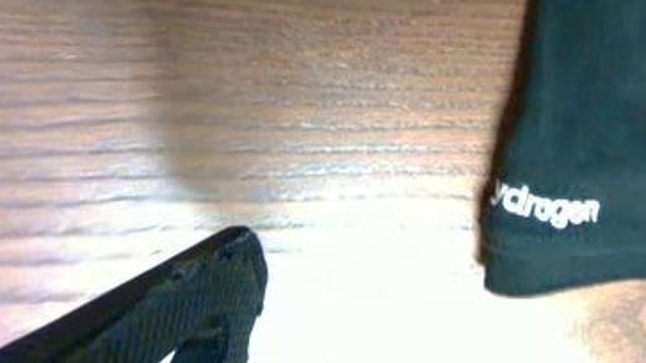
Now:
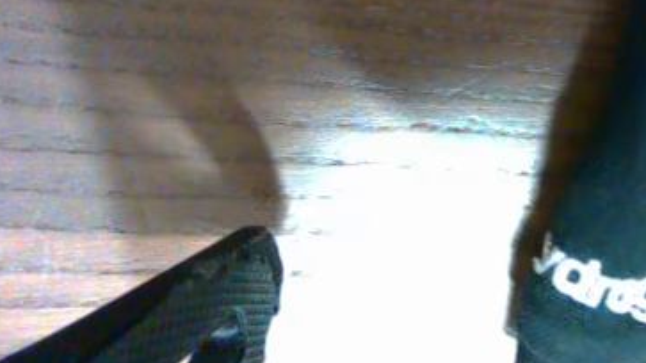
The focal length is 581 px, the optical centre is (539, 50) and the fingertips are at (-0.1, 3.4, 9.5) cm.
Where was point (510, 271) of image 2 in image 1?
[475, 217]
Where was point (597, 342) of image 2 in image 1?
[531, 239]
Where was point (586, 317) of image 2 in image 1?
[523, 224]
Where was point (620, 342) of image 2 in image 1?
[545, 239]
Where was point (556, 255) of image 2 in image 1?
[503, 188]
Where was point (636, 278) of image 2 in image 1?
[550, 198]
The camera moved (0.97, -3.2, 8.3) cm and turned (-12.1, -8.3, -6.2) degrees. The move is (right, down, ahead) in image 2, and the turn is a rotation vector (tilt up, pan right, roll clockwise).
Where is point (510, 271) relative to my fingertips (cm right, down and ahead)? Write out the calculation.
Match in image 1: (475, 217)
Lens distortion: small
Corrected for the turn = (475, 217) rotated by (12.1, 8.3, 6.2) degrees = (550, 86)
Shift in y = 86 − 271 = -185 px
Pixels from centre = 86 − 50 = 36 px
Depth = (focal length × move down − pixels from centre × move ahead) ÷ shift = (581 × (-3.2) − 36 × 8.3) ÷ (-185) = (-1859.2 − 298.8) ÷ (-185) = -2158 ÷ (-185) = 11.7 cm
Right of the camera = (x − centre x) × depth ÷ focal length = (510 − 539) × 11.7 ÷ 581 = -0.6 cm
Down from the camera = (y − centre y) × depth ÷ focal length = (271 − 50) × 11.7 ÷ 581 = 4.5 cm
Offset = (right, down, depth) − fingertips = (-0.6, 4.5, 11.7) − (-0.1, 3.4, 9.5) = (-0.5, 1.1, 2.2) cm
Between the fingers? no
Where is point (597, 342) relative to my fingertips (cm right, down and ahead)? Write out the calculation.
Match in image 1: (531, 239)
Lens distortion: small
Corrected for the turn = (531, 239) rotated by (12.1, 8.3, 6.2) degrees = (601, 114)
Shift in y = 114 − 342 = -228 px
Pixels from centre = 114 − 50 = 64 px
Depth = (focal length × move down − pixels from centre × move ahead) ÷ shift = (581 × (-3.2) − 64 × 8.3) ÷ (-228) = (-1859.2 − 531.2) ÷ (-228) = -2390.4 ÷ (-228) = 10.5 cm
Right of the camera = (x − centre x) × depth ÷ focal length = (597 − 539) × 10.5 ÷ 581 = 1.0 cm
Down from the camera = (y − centre y) × depth ÷ focal length = (342 − 50) × 10.5 ÷ 581 = 5.3 cm
Offset = (right, down, depth) − fingertips = (1.0, 5.3, 10.5) − (-0.1, 3.4, 9.5) = (1.1, 1.9, 1.0) cm
Between the fingers? no
